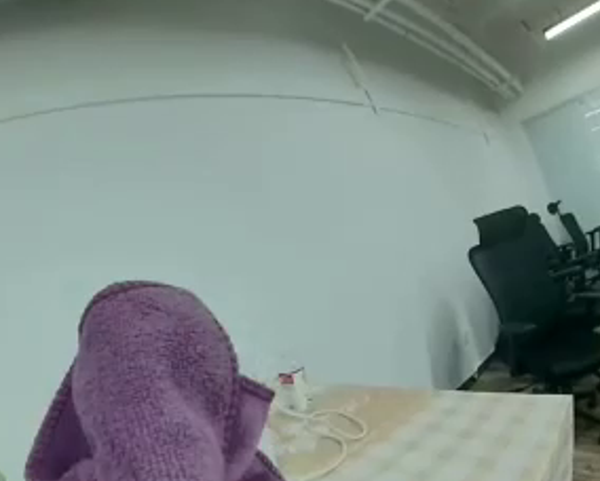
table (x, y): (448, 437)
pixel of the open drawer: no open drawer visible
